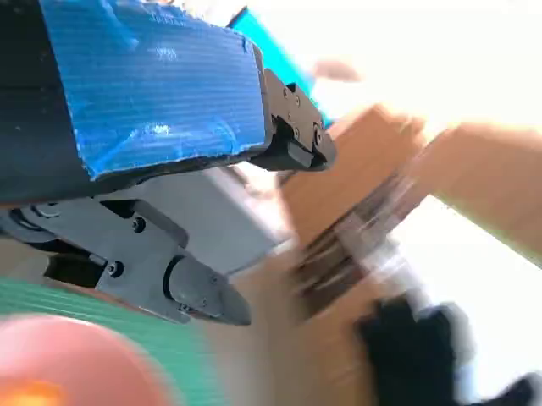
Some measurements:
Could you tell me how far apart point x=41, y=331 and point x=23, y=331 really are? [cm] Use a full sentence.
The segment joining point x=41, y=331 and point x=23, y=331 has a length of 1.3 centimetres.
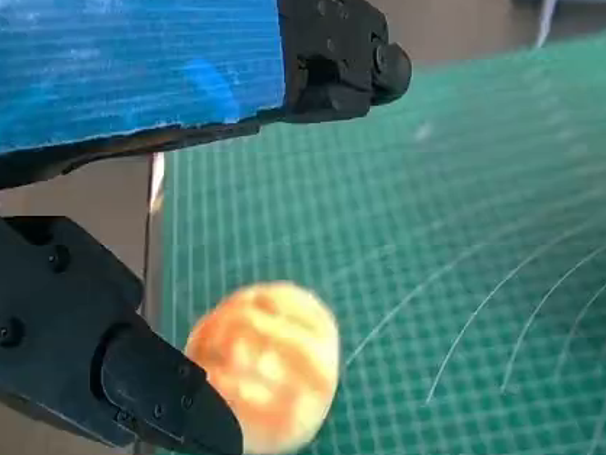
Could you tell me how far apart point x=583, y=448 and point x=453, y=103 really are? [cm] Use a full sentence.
The segment joining point x=583, y=448 and point x=453, y=103 has a length of 21.8 centimetres.
